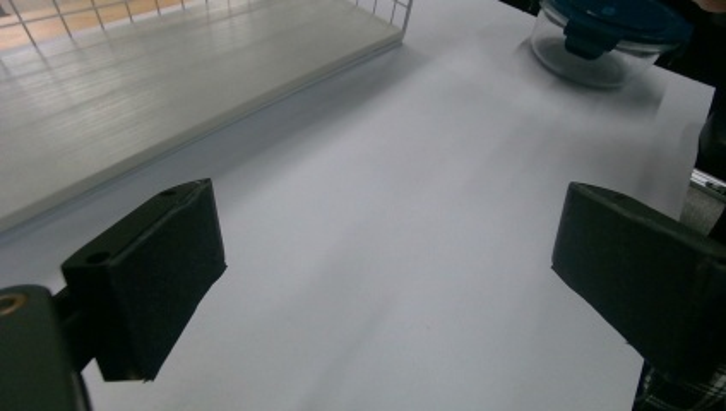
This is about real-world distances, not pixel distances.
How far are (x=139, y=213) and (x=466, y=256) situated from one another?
0.673ft

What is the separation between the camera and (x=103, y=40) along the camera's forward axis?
308mm

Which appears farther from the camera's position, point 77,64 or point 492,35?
point 492,35

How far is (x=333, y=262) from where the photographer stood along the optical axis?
22.5 centimetres

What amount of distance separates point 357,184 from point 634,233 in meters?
0.205

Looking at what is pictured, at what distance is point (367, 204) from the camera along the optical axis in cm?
25.8

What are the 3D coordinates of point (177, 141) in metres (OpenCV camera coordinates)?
(-0.129, -0.045, 0.256)

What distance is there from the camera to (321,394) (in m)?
0.177

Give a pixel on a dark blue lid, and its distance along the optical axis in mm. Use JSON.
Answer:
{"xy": [600, 33], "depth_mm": 361}

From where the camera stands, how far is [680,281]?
6.5 centimetres

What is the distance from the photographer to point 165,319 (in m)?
0.072

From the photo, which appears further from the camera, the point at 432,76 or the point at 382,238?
the point at 432,76

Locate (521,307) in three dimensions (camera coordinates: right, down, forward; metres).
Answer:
(0.096, 0.062, 0.225)

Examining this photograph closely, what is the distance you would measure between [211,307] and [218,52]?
0.231m

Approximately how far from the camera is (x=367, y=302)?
0.696 ft

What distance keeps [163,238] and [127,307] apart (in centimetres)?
1.4

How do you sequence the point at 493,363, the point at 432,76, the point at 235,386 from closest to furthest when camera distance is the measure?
the point at 235,386 → the point at 493,363 → the point at 432,76

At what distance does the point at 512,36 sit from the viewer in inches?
18.41
